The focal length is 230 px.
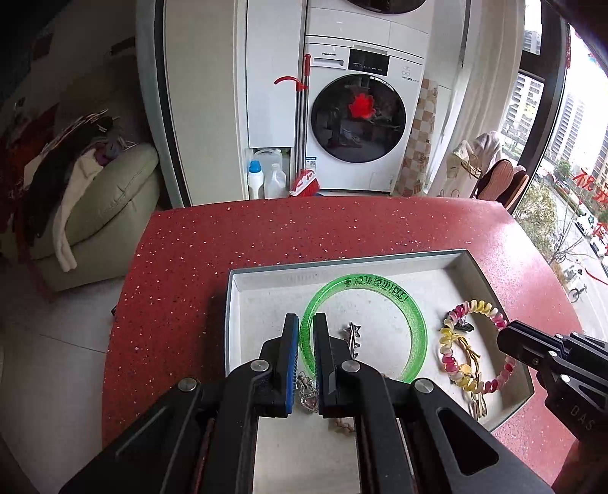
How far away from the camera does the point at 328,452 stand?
141 mm

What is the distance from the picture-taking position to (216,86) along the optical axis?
59.7cm

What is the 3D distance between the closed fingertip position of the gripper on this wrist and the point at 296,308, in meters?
0.102

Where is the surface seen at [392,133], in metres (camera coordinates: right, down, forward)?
(0.452, -0.666, 1.046)

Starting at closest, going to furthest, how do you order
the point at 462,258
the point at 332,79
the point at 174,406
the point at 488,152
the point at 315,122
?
the point at 174,406 < the point at 462,258 < the point at 488,152 < the point at 332,79 < the point at 315,122

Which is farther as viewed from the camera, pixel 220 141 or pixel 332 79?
pixel 332 79

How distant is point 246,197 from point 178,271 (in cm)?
84.3

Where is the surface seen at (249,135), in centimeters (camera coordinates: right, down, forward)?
(-29.2, -63.3, 105.1)

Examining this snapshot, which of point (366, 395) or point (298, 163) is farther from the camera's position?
point (298, 163)

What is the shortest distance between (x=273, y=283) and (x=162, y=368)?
14.7cm

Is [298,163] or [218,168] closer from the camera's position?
[218,168]

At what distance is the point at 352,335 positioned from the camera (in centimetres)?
20.5

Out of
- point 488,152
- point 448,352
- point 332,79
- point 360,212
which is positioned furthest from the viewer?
point 332,79

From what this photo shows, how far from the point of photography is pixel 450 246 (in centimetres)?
31.3

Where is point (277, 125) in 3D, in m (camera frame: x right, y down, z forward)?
(-0.144, -0.670, 1.032)

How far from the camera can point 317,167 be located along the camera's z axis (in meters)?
1.194

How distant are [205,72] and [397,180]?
4.016ft

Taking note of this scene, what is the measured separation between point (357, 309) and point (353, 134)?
1080 mm

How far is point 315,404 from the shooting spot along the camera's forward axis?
165 mm

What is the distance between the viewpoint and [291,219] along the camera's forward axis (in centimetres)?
32.8

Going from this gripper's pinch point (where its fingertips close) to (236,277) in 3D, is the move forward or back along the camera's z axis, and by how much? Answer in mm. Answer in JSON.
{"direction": "forward", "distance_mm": 91}

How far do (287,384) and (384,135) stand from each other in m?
1.271

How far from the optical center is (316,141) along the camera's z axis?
1.070 meters

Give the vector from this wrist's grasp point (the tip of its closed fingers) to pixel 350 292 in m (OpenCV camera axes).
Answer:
(0.047, 0.000, 0.115)

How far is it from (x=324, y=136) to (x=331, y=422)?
1.166 metres

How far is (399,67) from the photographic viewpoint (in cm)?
76.7

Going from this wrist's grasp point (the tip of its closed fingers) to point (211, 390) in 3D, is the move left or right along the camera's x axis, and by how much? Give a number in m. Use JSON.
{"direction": "left", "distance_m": 0.033}
